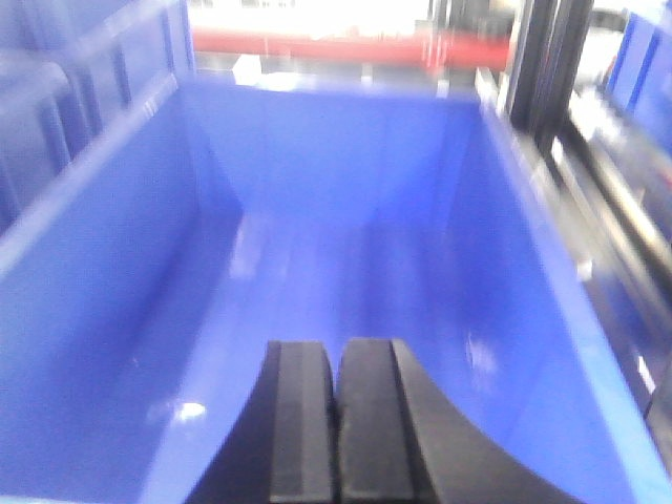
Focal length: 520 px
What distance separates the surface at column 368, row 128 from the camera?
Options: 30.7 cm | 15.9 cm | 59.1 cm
59.1 cm
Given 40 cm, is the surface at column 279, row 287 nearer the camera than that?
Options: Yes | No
No
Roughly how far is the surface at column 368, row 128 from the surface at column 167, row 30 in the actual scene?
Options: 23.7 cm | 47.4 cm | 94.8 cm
47.4 cm
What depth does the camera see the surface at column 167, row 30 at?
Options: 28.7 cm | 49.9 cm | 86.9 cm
86.9 cm
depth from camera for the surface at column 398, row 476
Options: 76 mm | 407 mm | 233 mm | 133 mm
76 mm
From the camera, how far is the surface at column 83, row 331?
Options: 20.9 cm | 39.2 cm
39.2 cm
